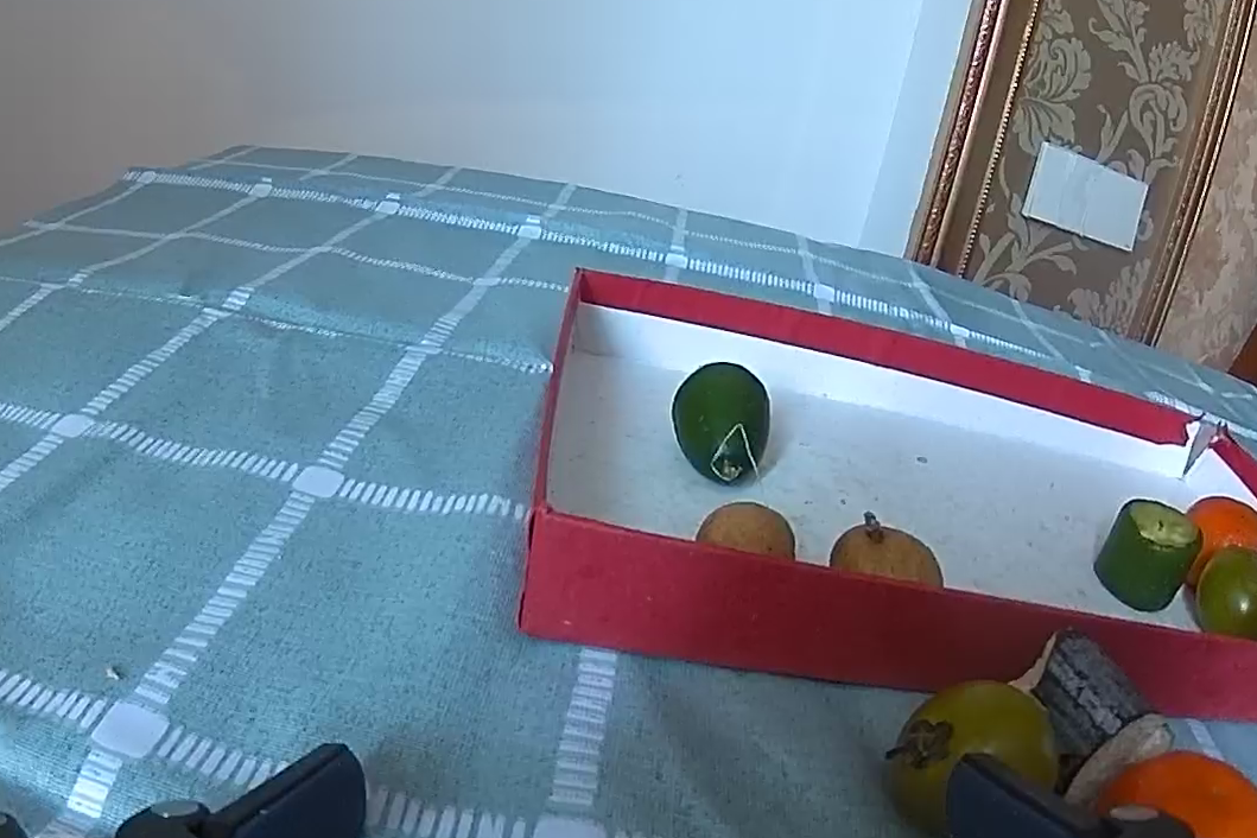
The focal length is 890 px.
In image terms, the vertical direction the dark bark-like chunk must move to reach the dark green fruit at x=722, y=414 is up.
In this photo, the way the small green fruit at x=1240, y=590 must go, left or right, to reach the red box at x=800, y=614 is left.
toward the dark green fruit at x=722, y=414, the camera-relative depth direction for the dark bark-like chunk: farther
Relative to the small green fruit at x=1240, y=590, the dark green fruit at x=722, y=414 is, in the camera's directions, 17.7 centimeters to the left, 5.4 centimeters up and 1.2 centimeters forward.
